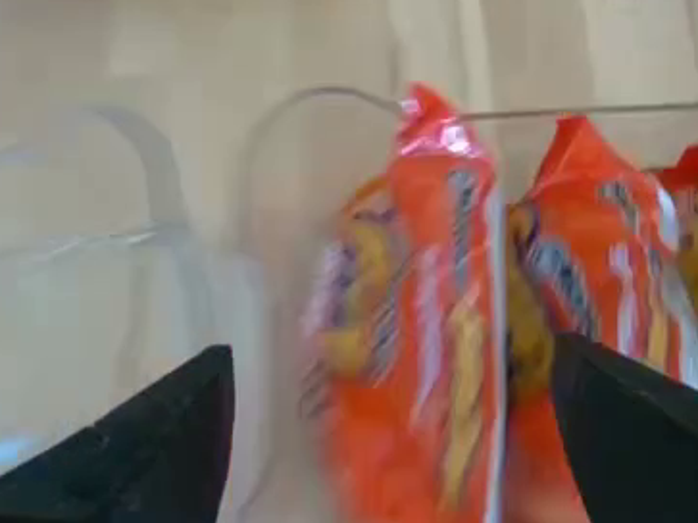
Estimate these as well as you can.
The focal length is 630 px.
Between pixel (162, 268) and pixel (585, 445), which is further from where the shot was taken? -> pixel (162, 268)
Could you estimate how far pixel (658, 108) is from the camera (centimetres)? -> 28.9 cm
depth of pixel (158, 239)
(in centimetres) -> 29.1 cm
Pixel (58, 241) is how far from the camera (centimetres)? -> 29.5 cm
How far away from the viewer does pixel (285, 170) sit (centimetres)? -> 29.5 cm
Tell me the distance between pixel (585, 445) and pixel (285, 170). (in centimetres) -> 22.4 cm
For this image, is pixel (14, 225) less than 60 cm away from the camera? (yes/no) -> yes
